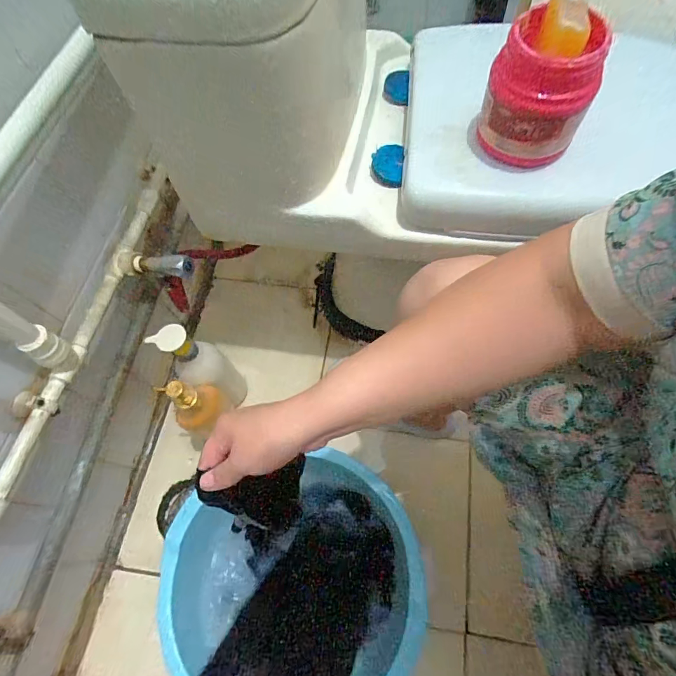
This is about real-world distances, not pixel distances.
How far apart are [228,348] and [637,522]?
2.322 ft

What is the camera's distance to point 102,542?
0.698 metres

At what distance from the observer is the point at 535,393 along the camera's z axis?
0.346m

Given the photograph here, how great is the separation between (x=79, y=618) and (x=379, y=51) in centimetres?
97.5

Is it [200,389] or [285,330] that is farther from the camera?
[285,330]

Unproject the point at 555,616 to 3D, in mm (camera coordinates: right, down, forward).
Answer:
(197, 253, 361)

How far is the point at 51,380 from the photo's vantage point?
519 mm

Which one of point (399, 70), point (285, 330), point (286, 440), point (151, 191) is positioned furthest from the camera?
point (285, 330)

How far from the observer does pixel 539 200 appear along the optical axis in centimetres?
62.4

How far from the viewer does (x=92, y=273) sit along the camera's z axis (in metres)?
0.570

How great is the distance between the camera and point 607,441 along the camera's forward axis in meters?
0.325

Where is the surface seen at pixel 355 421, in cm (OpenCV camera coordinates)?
(1.3, 6.2, 30.2)

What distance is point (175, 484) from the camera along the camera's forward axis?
77.1cm

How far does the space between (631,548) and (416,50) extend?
0.620m

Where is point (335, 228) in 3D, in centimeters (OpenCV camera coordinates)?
(-0.3, -13.0, 47.6)

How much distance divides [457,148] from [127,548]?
819 mm

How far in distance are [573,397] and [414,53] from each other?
50.2 cm

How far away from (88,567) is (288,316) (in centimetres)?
55.8

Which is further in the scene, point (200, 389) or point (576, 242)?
point (200, 389)

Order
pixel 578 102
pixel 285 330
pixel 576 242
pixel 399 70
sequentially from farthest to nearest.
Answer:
pixel 285 330 → pixel 399 70 → pixel 578 102 → pixel 576 242

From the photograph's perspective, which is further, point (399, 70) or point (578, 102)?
point (399, 70)

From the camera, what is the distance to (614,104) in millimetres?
535

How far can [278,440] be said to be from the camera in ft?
0.985
